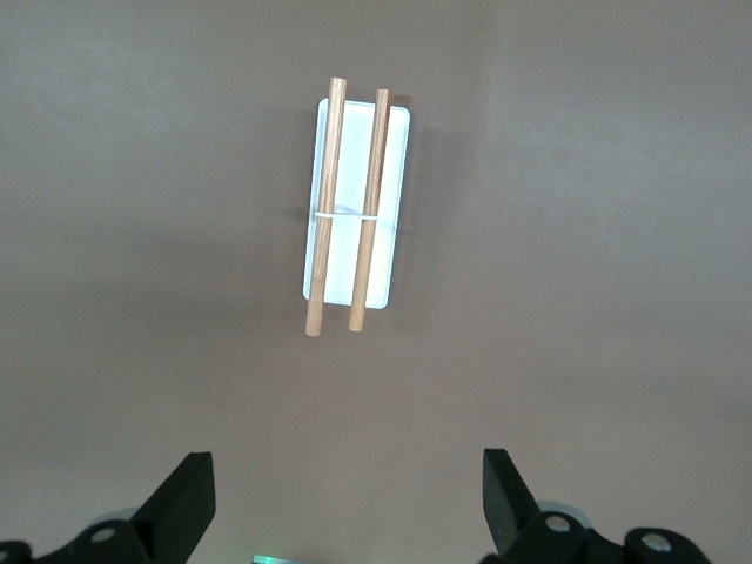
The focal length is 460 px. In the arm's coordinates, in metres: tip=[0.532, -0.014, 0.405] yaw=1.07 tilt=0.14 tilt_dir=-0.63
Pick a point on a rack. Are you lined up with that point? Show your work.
Rack: at (373, 199)
Going straight down, the gripper lands at: (377, 264)
Gap right in the picture ≈ 0.000 m
Gap up in the picture ≈ 0.082 m
Picture right, in the arm's axes = (cos(yaw), sin(yaw)) = (cos(1.07), sin(1.07)) = (0.480, 0.877)
Picture up, in the arm's axes = (-sin(yaw), cos(yaw)) = (-0.877, 0.480)
Move = gap right × picture right + gap up × picture up = 0.000 × (0.480, 0.877) + 0.082 × (-0.877, 0.480) = (-0.072, 0.039) m
Goal = tip + move = (0.532, -0.014) + (-0.072, 0.039) = (0.460, 0.025) m
Distance to move = √((-0.072)² + 0.039²) = 0.082 m
Lined up (within 0.02 m)? 0.082 ≥ 0.02, so no
